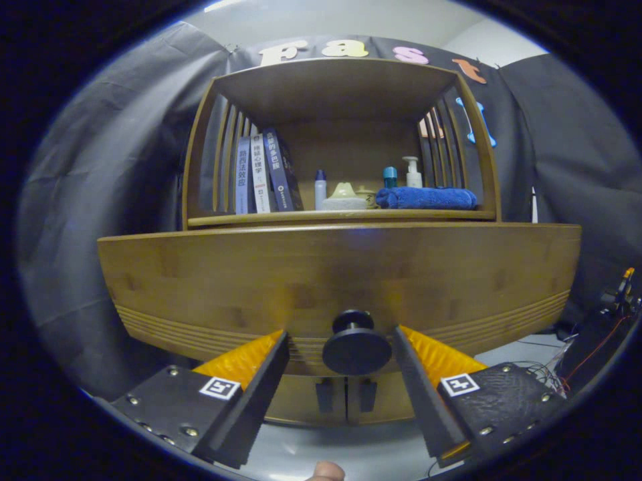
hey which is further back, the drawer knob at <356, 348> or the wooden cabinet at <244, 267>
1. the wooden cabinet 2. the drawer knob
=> 1. the wooden cabinet
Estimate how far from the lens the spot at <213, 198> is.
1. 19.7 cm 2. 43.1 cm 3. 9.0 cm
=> 2. 43.1 cm
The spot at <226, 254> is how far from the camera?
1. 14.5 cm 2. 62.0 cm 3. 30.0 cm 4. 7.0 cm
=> 1. 14.5 cm
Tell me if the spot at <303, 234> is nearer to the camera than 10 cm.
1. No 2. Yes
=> 1. No
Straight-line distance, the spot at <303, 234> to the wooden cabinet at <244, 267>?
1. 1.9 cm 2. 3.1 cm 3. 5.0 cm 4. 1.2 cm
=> 3. 5.0 cm
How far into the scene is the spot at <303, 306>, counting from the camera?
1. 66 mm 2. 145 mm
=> 2. 145 mm
